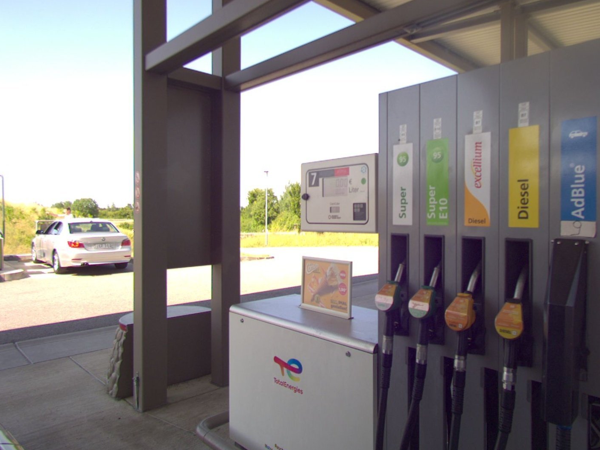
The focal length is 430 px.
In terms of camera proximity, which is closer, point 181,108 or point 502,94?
point 502,94

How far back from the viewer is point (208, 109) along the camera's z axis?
389 cm

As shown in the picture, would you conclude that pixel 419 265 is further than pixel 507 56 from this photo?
Yes

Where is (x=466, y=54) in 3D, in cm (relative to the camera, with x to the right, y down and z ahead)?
(55, -55, 137)

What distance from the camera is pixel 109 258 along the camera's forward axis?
470 inches

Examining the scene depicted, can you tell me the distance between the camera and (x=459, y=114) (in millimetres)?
1557

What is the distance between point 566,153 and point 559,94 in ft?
0.56

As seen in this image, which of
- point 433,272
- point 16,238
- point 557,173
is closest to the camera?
point 557,173

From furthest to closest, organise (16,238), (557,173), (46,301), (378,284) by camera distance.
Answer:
(16,238) → (378,284) → (46,301) → (557,173)

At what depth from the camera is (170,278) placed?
37.0 ft

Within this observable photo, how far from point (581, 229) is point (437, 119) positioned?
66cm

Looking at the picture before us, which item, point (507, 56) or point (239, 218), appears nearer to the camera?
point (507, 56)

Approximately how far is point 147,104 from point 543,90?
290 centimetres

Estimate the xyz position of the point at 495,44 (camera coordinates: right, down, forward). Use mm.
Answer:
(610, -547, 1279)

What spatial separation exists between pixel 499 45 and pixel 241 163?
2.81 m

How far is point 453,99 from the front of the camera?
4.88ft

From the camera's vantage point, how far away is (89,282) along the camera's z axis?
10.6m

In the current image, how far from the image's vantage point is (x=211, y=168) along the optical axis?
3893 millimetres

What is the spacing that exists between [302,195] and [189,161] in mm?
2053

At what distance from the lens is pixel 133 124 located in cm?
337

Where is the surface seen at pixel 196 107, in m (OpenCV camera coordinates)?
(-0.91, -1.01, 3.80)

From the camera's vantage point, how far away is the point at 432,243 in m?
23.9

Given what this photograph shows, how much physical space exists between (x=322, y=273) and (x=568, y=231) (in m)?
10.3
